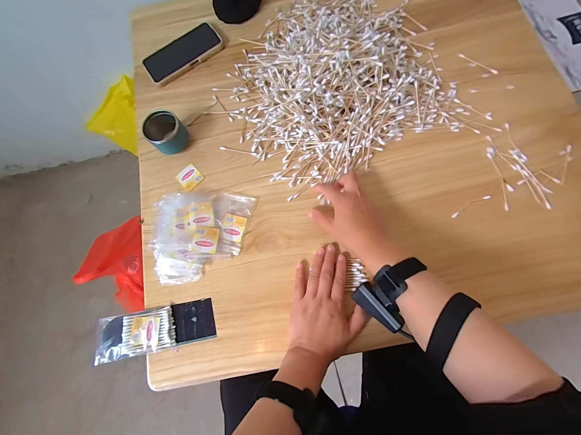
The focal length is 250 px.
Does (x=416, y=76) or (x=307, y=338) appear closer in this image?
(x=307, y=338)

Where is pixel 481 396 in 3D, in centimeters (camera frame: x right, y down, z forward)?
(17.5, 16.4, 23.0)

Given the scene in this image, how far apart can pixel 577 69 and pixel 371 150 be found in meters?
0.481

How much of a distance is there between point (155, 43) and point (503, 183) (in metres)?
0.725

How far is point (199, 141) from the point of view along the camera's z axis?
0.478 m

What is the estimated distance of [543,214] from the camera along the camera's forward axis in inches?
15.57

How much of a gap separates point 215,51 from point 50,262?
111.6 centimetres

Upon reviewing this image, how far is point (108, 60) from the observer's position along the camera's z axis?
4.799 feet

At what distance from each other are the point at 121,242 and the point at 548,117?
0.955m

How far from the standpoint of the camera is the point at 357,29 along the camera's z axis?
0.466 metres

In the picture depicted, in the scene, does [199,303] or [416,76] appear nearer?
[199,303]

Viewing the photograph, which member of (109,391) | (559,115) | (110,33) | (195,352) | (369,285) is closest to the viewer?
(369,285)

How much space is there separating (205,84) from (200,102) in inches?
1.76

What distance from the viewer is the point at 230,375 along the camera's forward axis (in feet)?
1.226

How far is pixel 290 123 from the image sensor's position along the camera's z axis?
0.431m

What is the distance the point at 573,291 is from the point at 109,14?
7.230 ft

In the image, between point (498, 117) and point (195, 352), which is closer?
point (195, 352)

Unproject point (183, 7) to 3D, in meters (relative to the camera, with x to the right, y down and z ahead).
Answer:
(-0.243, -0.476, 0.568)

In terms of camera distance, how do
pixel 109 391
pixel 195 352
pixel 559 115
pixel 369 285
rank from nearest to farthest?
pixel 369 285 < pixel 195 352 < pixel 559 115 < pixel 109 391

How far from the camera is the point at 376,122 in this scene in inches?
16.86

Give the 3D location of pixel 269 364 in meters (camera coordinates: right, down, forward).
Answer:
(-0.031, 0.216, 0.369)

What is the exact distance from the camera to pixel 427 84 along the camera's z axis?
445mm

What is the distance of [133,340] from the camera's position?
1.261 ft
